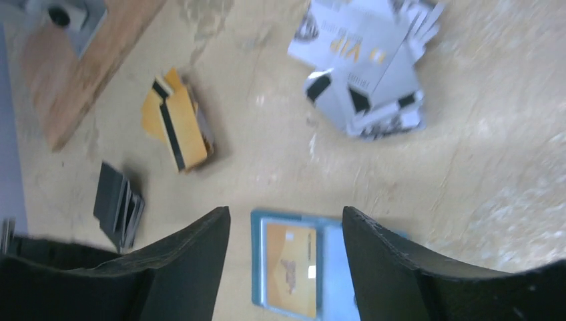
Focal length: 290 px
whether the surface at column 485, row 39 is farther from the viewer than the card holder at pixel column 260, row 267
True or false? false
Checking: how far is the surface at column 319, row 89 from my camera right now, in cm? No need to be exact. The camera is 24 centimetres from the surface at column 319, row 89.
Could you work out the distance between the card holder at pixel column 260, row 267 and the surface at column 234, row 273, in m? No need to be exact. I get 0.05 metres.
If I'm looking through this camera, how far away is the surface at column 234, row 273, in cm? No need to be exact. It's roughly 33 centimetres from the lens.
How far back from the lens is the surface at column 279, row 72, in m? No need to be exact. Depth: 0.29 metres.
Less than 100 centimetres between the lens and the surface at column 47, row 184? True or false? true
